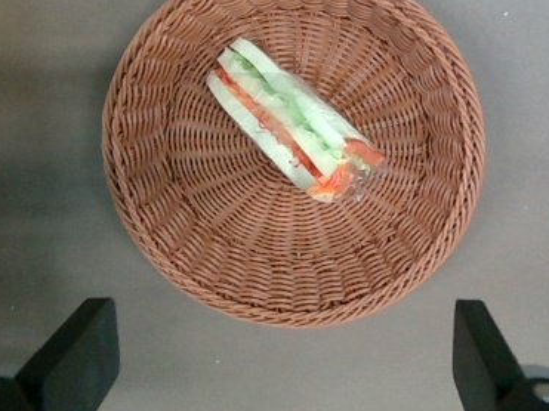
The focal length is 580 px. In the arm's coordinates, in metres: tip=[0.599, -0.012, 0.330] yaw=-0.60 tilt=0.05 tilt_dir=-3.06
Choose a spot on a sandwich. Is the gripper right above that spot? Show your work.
Sandwich: at (292, 121)
Where the gripper would land: (323, 143)
Gap right in the picture ≈ -0.021 m
Gap up in the picture ≈ 0.011 m
Picture right, in the arm's axes = (cos(yaw), sin(yaw)) = (cos(-0.60), sin(-0.60)) = (0.825, -0.565)
Picture up, in the arm's axes = (-sin(yaw), cos(yaw)) = (0.565, 0.825)
Move = gap right × picture right + gap up × picture up = -0.021 × (0.825, -0.565) + 0.011 × (0.565, 0.825) = (-0.011, 0.021) m
New position = tip + move = (0.599, -0.012) + (-0.011, 0.021) = (0.588, 0.009) m
Distance to move = √((-0.011)² + 0.021²) = 0.024 m
Lined up (within 0.02 m)? 0.024 ≥ 0.02, so no
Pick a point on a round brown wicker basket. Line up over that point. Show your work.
Round brown wicker basket: at (151, 191)
Where the gripper would land: (323, 143)
Gap right in the picture ≈ -0.145 m
Gap up in the picture ≈ -0.061 m
Picture right, in the arm's axes = (cos(yaw), sin(yaw)) = (cos(-0.60), sin(-0.60)) = (0.825, -0.565)
Picture up, in the arm's axes = (-sin(yaw), cos(yaw)) = (0.565, 0.825)
Move = gap right × picture right + gap up × picture up = -0.145 × (0.825, -0.565) + (-0.061) × (0.565, 0.825) = (-0.154, 0.032) m
New position = tip + move = (0.599, -0.012) + (-0.154, 0.032) = (0.445, 0.020) m
Distance to move = √((-0.154)² + 0.032²) = 0.157 m
Lined up already (within 0.02 m)? 0.157 ≥ 0.02, so no
